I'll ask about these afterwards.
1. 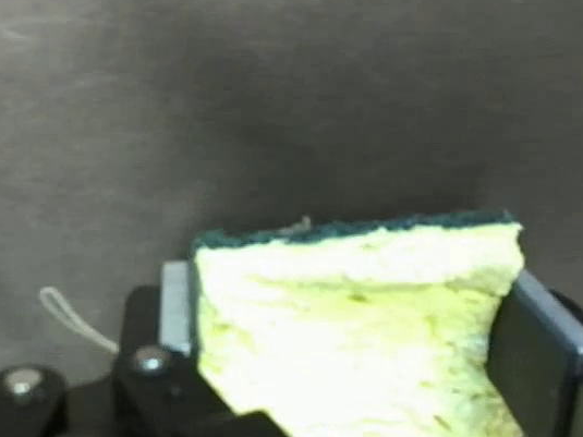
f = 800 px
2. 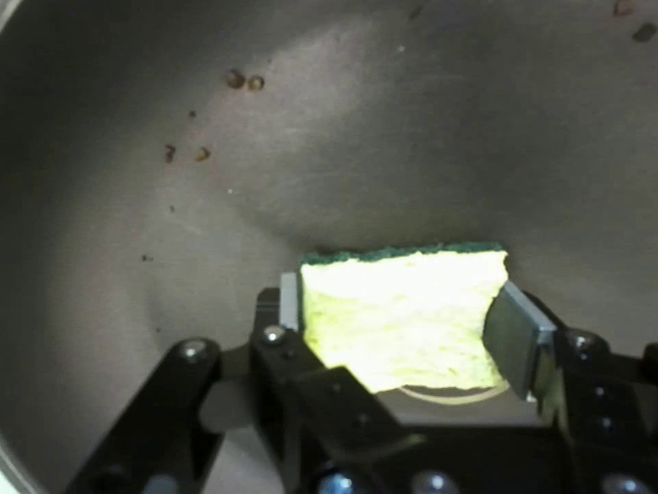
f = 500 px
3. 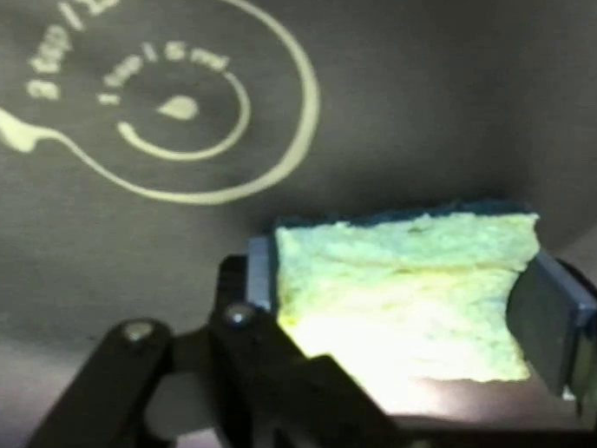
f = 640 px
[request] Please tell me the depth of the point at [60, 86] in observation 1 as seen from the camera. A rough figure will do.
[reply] Seen from the camera, the point at [60, 86] in observation 1 lies at a depth of 16 cm.
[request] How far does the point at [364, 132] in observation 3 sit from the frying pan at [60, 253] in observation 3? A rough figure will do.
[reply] The segment joining the frying pan at [60, 253] in observation 3 and the point at [364, 132] in observation 3 has a length of 9 cm.
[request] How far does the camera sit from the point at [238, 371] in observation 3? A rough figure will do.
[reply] The depth of the point at [238, 371] in observation 3 is 11 cm.
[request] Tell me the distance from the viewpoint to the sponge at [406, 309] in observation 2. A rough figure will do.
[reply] From the look of it, the sponge at [406, 309] in observation 2 is 16 cm from the camera.
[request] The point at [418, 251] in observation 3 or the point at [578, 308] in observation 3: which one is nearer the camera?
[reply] For the point at [418, 251] in observation 3 versus the point at [578, 308] in observation 3, closer to the camera is the point at [578, 308] in observation 3.
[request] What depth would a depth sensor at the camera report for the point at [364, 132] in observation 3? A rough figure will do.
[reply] The depth of the point at [364, 132] in observation 3 is 14 cm.
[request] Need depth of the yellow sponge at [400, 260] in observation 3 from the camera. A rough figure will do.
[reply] In camera coordinates, the yellow sponge at [400, 260] in observation 3 has a depth of 15 cm.
